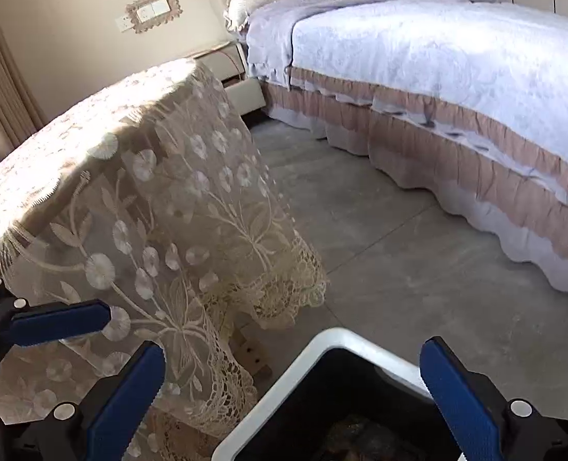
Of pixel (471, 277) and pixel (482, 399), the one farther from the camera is pixel (471, 277).
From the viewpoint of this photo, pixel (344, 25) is 75.8 centimetres away.
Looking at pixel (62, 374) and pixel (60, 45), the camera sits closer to pixel (62, 374).
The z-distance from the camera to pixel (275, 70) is 116.0 centimetres.
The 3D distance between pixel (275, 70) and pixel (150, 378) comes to 127.2 centimetres.
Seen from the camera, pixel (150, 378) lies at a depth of 9.3 centimetres.
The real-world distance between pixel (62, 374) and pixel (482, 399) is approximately 26.4 centimetres.
